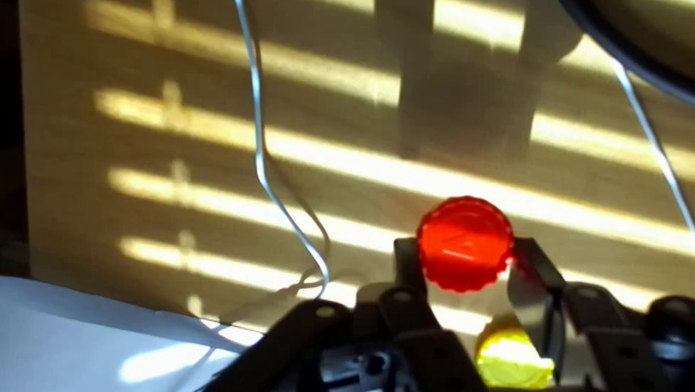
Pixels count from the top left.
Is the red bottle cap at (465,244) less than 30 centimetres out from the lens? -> Yes
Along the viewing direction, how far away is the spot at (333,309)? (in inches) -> That's 4.6 inches.
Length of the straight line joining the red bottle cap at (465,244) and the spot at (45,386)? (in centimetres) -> Close to 17.2 centimetres.
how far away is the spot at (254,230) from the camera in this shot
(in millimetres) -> About 197 millimetres from the camera.
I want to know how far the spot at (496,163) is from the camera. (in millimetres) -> Somewhere near 182 millimetres.
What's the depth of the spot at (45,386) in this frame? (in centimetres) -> 20.8 centimetres.
